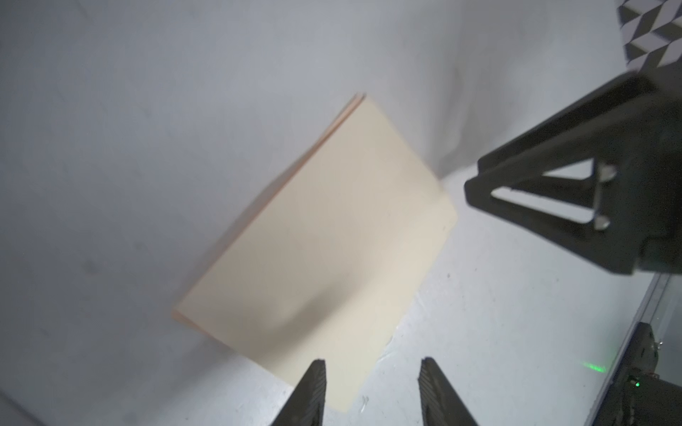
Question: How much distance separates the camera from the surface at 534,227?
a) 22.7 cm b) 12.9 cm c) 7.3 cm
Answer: b)

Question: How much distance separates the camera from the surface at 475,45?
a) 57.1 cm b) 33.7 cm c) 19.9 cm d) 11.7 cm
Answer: c)

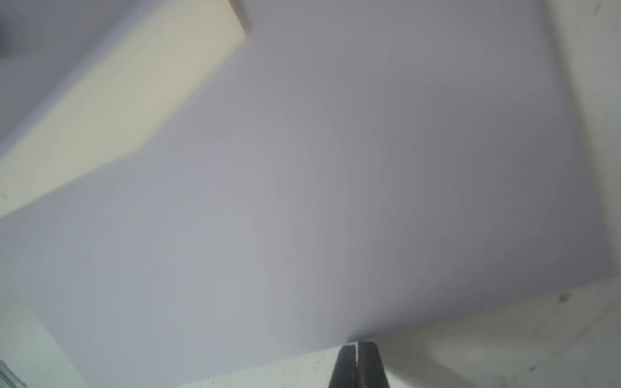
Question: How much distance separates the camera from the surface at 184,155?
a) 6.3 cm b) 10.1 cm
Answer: b)

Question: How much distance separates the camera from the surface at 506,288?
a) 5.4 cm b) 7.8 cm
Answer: b)

